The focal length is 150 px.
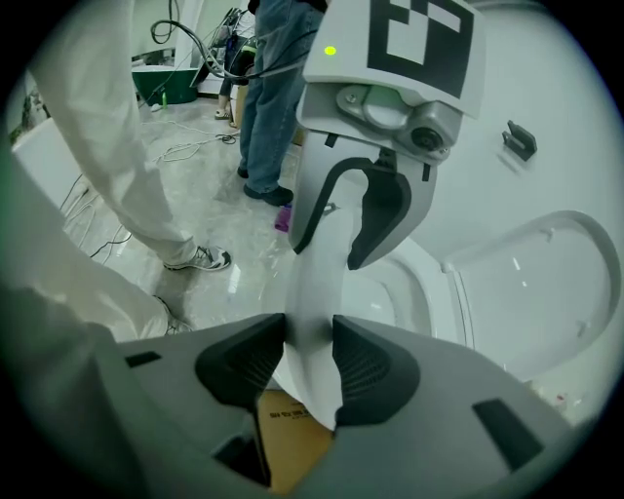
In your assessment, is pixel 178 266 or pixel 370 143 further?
pixel 178 266

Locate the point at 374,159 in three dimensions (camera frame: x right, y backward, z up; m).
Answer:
(0.041, -0.078, 0.052)

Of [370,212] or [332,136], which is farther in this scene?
[370,212]

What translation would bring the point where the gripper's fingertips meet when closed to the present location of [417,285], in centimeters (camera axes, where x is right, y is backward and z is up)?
(30.4, -23.0, -5.7)

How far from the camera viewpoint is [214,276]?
56.5 cm

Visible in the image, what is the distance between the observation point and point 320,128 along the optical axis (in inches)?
2.73

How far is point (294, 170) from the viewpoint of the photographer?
3.655 feet

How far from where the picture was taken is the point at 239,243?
662mm

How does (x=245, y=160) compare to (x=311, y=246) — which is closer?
(x=311, y=246)

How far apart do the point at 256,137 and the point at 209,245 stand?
550 millimetres

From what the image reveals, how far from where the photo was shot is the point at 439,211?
68.3cm

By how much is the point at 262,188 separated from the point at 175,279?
640 millimetres

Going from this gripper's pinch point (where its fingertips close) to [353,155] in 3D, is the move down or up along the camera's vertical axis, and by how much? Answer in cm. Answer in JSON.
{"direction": "up", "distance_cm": 10.6}

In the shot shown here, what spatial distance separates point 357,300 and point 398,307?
128 millimetres

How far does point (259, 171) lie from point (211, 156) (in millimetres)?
587

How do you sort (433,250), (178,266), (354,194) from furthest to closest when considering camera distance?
1. (354,194)
2. (433,250)
3. (178,266)

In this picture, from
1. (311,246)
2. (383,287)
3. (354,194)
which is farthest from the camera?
(354,194)

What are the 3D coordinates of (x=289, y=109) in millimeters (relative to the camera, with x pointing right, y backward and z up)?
(-78, -476, 554)

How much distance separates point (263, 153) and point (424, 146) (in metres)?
0.75

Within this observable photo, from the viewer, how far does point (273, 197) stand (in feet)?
2.73

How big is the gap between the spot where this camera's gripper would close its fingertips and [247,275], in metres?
0.57

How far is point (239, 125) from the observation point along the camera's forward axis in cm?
121.8

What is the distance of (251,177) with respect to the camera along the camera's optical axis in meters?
0.76

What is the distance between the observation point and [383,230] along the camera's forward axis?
10.9cm

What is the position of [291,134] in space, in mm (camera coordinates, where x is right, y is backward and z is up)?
(-79, -589, 515)

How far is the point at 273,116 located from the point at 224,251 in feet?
2.03

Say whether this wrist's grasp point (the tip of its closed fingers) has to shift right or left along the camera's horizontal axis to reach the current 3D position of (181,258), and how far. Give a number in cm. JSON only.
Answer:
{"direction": "left", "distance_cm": 42.2}
